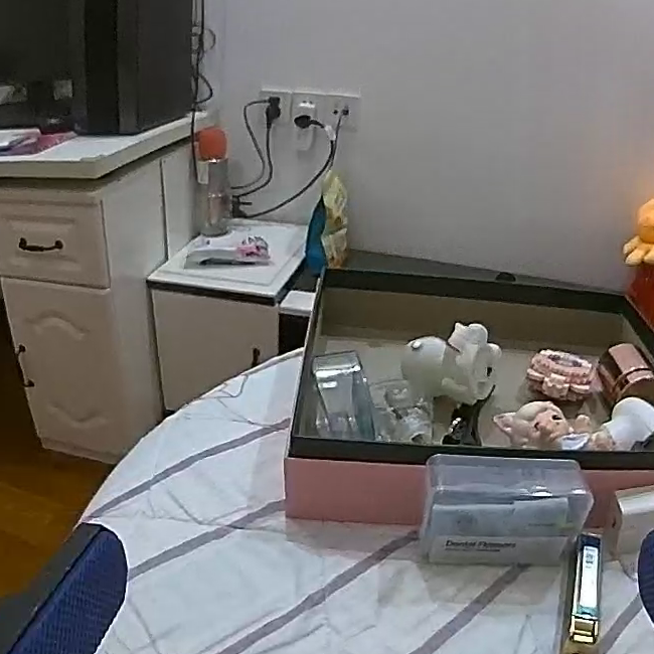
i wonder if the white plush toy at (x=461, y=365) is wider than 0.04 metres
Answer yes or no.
yes

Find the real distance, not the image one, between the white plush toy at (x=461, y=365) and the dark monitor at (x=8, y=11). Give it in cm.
approximately 155.2 centimetres

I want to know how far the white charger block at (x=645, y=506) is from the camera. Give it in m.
approximately 0.327 metres

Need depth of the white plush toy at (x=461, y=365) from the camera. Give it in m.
approximately 0.419 metres

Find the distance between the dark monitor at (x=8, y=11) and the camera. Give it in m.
approximately 1.215 metres

